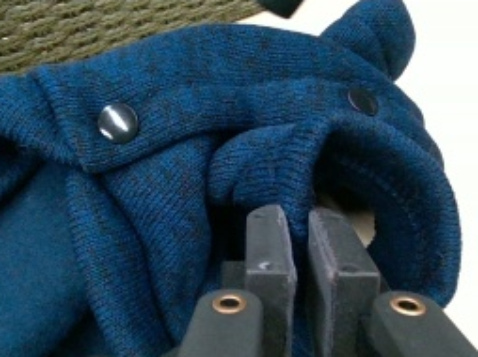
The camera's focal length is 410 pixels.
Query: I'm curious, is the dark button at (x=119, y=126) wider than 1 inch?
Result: no
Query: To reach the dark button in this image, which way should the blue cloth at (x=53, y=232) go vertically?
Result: up
